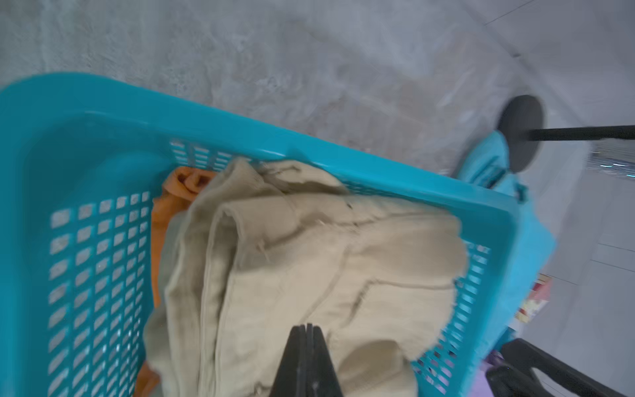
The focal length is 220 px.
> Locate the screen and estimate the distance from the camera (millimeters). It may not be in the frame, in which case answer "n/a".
n/a
